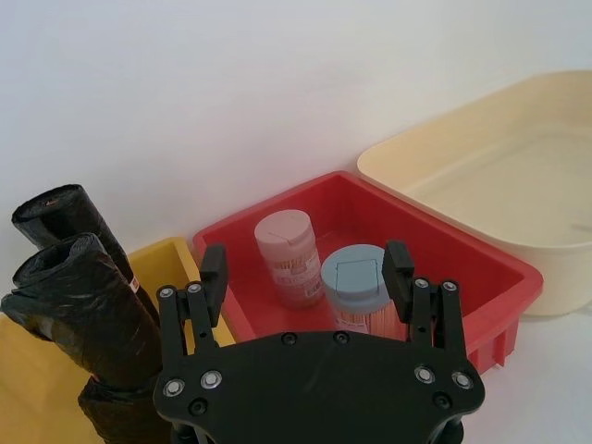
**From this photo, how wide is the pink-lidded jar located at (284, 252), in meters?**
~0.046 meters

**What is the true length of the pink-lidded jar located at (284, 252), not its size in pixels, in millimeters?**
~89 millimeters

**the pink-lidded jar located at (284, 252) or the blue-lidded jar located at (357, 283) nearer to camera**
the blue-lidded jar

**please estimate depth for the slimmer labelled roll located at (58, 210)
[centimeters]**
~24.9 centimeters

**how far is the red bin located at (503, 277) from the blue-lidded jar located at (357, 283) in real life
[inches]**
~4.1 inches

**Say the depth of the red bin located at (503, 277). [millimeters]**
~247 millimeters

